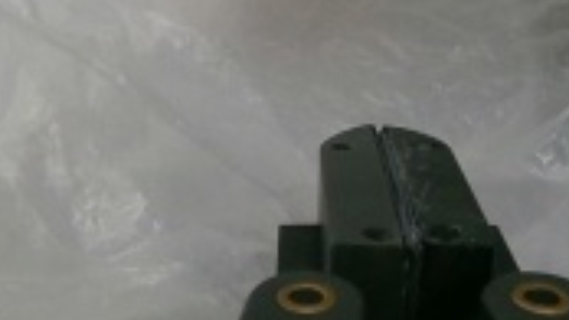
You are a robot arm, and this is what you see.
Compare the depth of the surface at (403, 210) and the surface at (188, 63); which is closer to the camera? The surface at (403, 210).
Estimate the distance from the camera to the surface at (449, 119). Approximately 0.205 meters.
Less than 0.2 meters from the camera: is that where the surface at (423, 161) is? Yes.
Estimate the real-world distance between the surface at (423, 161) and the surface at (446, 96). Approximately 0.108 meters.
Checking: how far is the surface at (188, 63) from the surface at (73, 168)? Approximately 0.044 meters.
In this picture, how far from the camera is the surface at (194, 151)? Approximately 0.199 meters.
